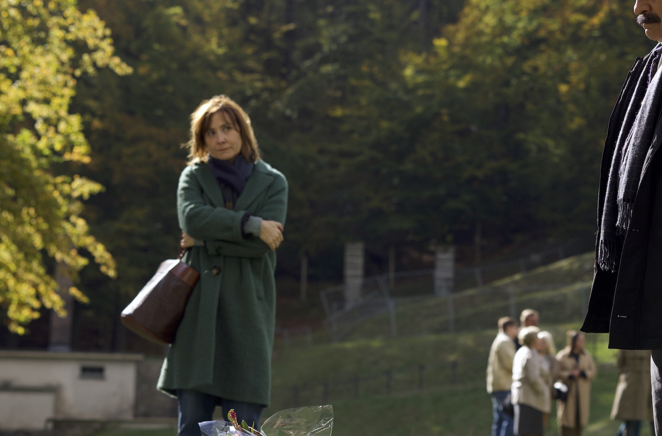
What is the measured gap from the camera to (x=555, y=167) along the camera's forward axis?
4432cm

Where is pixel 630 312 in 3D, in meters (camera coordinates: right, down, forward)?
(1.00, 0.31, 3.78)

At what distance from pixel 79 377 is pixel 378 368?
8.22 meters

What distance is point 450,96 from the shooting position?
46.3 meters

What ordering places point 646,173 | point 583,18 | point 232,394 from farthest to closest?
point 583,18
point 232,394
point 646,173

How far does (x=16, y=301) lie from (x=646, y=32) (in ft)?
41.2

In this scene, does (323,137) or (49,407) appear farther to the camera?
(323,137)

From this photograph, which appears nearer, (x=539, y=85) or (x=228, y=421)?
(x=228, y=421)

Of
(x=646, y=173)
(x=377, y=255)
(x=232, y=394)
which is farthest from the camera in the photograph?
(x=377, y=255)

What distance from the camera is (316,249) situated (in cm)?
4877

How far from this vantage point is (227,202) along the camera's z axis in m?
5.82

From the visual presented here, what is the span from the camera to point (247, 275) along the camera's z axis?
18.8 ft

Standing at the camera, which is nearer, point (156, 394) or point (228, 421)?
point (228, 421)

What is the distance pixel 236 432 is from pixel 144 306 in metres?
1.40

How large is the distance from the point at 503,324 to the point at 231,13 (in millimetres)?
39348

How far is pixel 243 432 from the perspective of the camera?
442 cm

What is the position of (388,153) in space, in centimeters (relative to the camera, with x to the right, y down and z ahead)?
(239, -267, 4726)

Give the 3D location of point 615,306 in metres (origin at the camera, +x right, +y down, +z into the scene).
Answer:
(0.95, 0.30, 3.80)

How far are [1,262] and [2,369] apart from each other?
17846mm

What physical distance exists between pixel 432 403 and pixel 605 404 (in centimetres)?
423

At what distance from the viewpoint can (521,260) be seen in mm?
44780

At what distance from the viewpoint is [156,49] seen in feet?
137

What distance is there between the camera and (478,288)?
39926 mm
